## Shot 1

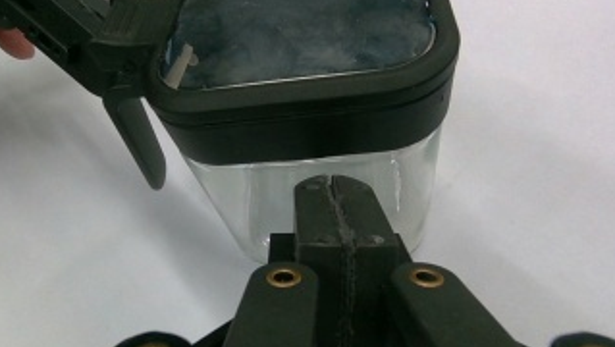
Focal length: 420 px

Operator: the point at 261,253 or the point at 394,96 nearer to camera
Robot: the point at 394,96
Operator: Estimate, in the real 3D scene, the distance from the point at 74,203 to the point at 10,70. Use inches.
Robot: 5.8 inches
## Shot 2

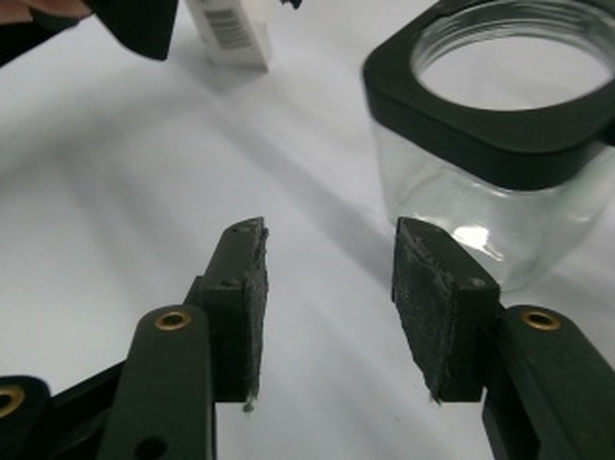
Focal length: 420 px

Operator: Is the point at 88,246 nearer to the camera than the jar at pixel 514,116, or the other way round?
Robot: the jar at pixel 514,116
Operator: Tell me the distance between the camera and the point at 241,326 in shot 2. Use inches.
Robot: 2.8 inches
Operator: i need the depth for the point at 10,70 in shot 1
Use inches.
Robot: 10.9 inches
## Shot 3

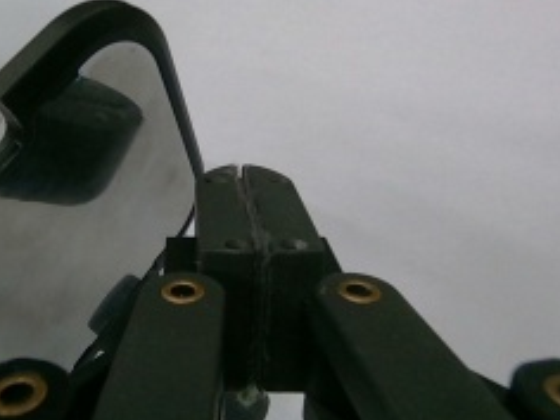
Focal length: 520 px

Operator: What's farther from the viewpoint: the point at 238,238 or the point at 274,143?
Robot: the point at 274,143
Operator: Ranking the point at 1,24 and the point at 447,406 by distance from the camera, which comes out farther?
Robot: the point at 1,24
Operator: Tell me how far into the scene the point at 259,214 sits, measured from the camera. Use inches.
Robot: 3.5 inches
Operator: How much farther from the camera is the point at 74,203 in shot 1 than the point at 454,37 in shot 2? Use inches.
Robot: 1.9 inches
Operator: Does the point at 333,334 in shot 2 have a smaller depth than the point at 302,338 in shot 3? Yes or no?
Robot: no
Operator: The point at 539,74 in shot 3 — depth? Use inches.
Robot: 9.8 inches
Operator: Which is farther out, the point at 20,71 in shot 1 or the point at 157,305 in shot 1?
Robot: the point at 20,71 in shot 1
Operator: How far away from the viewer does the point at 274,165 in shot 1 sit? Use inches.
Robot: 3.8 inches
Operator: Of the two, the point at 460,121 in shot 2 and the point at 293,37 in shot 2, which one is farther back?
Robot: the point at 293,37 in shot 2
